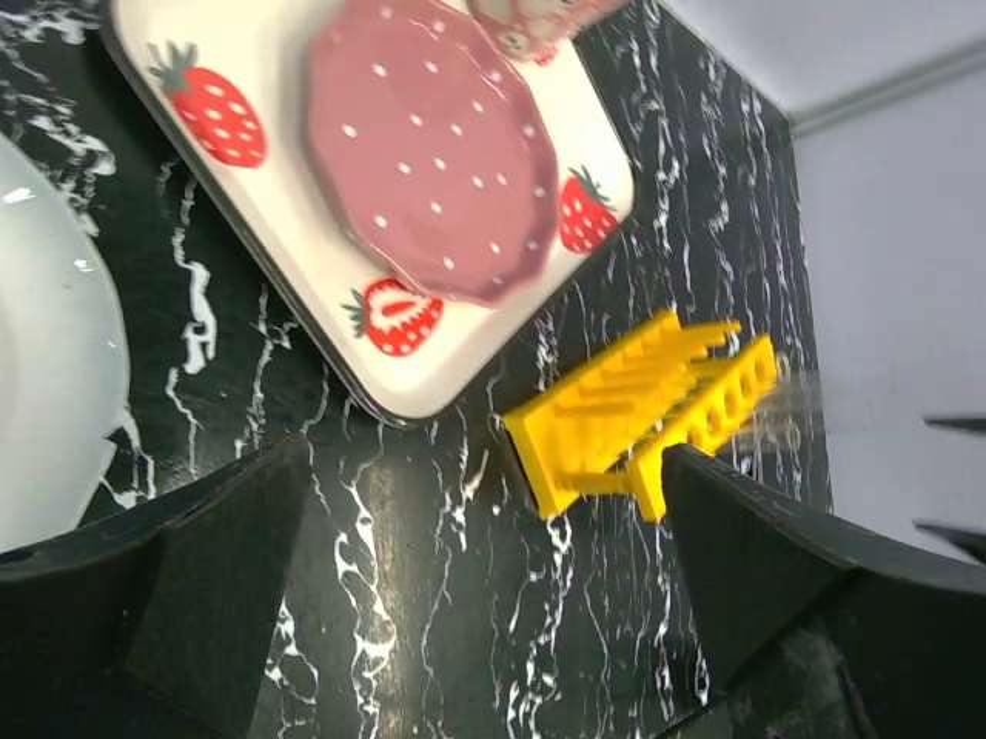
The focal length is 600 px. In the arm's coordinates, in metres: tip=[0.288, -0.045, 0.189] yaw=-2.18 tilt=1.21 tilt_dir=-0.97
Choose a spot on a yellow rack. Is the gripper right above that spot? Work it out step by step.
Yellow rack: at (655, 381)
Spot straight below the gripper: (224, 470)
Error right in the image ≈ 0.262 m
Error up in the image ≈ 0.070 m
Image right, in the arm's axes = (cos(yaw), sin(yaw)) = (cos(-2.18), sin(-2.18)) = (-0.572, -0.820)
Image up, in the arm's axes = (-sin(yaw), cos(yaw)) = (0.820, -0.572)
Move = error right * image right + error up * image up = 0.262 * (-0.572, -0.820) + 0.070 * (0.820, -0.572) = (-0.092, -0.255) m
New position = tip + move = (0.288, -0.045) + (-0.092, -0.255) = (0.196, -0.300) m
Distance to move = sqrt((-0.092)^2 + (-0.255)^2) = 0.271 m
Lined up (within 0.02 m)? 0.271 >= 0.02, so no
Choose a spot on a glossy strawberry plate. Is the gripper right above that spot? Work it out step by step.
Glossy strawberry plate: at (231, 103)
Spot straight below the gripper: (224, 470)
Error right in the image ≈ -0.018 m
Error up in the image ≈ 0.180 m
Image right, in the arm's axes = (cos(yaw), sin(yaw)) = (cos(-2.18), sin(-2.18)) = (-0.572, -0.820)
Image up, in the arm's axes = (-sin(yaw), cos(yaw)) = (0.820, -0.572)
Move = error right * image right + error up * image up = -0.018 * (-0.572, -0.820) + 0.180 * (0.820, -0.572) = (0.158, -0.088) m
New position = tip + move = (0.288, -0.045) + (0.158, -0.088) = (0.446, -0.133) m
Distance to move = sqrt(0.158^2 + (-0.088)^2) = 0.181 m
Lined up (within 0.02 m)? 0.181 >= 0.02, so no
